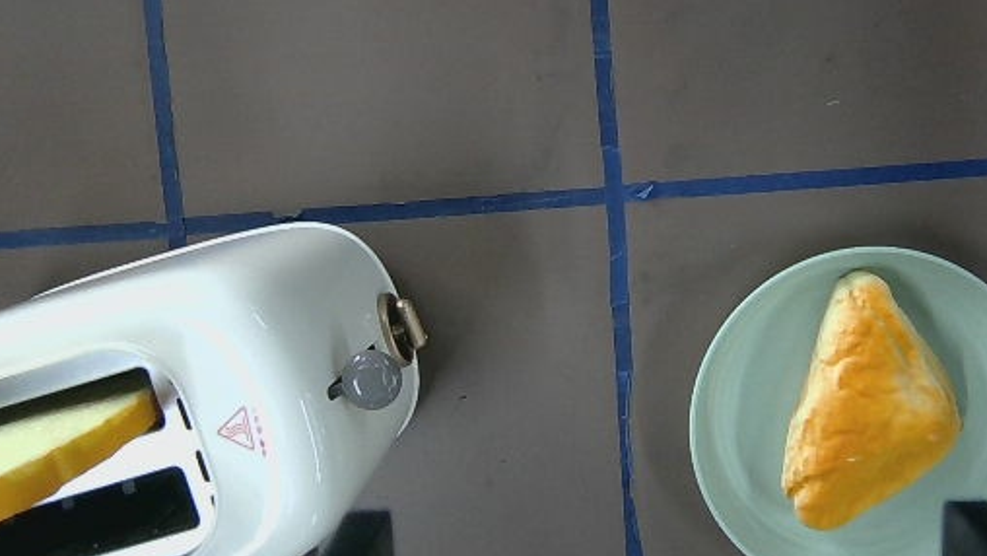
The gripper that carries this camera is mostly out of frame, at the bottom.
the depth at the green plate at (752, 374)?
51.0 cm

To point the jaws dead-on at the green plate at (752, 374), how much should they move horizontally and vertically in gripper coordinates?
Right: 7.6 cm, down: 7.4 cm

